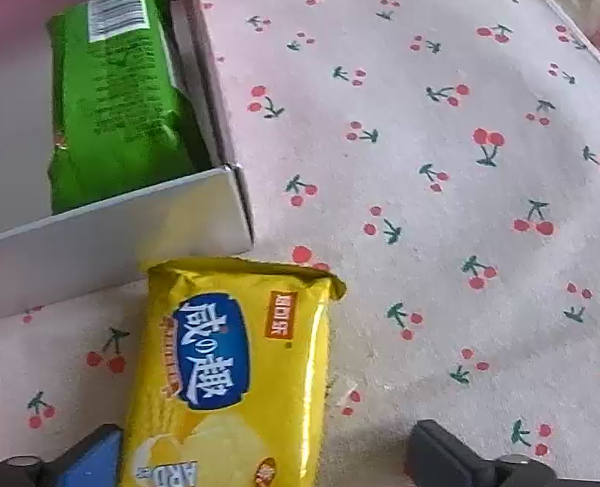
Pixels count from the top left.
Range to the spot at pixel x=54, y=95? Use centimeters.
17.2
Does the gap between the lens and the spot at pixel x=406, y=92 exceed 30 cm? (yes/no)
no
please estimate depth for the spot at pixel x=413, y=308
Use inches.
6.8
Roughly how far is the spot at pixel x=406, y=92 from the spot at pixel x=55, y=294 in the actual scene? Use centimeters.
15.2
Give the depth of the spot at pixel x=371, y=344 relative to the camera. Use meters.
0.168
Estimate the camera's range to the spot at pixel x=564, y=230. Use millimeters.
183
